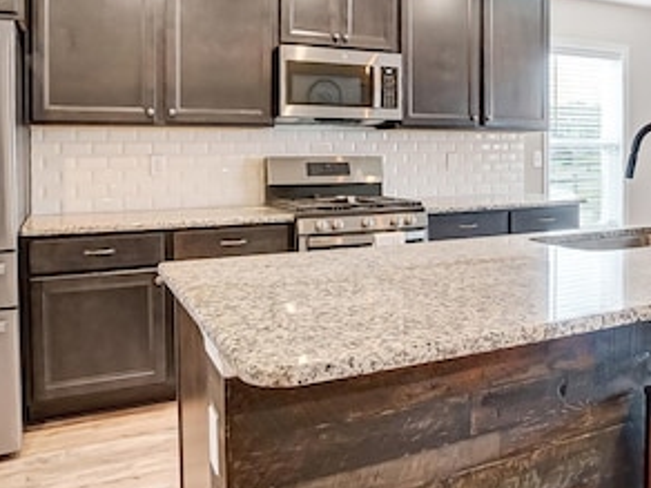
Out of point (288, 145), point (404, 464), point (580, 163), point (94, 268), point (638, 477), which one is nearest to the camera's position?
point (404, 464)

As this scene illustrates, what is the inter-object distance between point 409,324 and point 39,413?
2662 millimetres

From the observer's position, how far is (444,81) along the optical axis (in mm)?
4278

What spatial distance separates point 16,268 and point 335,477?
2.15m

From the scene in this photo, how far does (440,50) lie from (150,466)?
108 inches

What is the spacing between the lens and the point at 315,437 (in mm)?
1429

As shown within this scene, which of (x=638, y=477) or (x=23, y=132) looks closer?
(x=638, y=477)

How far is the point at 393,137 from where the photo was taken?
4.50 m

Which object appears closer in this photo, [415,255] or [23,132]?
[415,255]

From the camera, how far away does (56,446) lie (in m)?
3.32

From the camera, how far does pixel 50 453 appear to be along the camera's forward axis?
10.7 ft

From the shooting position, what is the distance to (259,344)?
123cm

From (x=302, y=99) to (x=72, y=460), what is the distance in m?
2.00

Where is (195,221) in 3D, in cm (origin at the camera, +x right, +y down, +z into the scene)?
(-60, -12, 354)

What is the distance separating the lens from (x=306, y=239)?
367 cm

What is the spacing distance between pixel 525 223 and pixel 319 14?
5.75 ft

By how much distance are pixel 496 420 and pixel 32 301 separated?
2.42 metres

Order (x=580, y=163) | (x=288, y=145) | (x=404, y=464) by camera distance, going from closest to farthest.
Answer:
(x=404, y=464)
(x=288, y=145)
(x=580, y=163)

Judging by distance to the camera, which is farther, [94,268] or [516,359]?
[94,268]

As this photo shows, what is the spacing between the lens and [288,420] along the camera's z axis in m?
1.40

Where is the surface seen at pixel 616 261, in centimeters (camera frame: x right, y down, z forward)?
(80, 5, 186)

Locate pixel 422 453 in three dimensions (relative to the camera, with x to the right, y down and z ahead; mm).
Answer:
(211, 433, 1526)

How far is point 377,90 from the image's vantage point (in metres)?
4.01
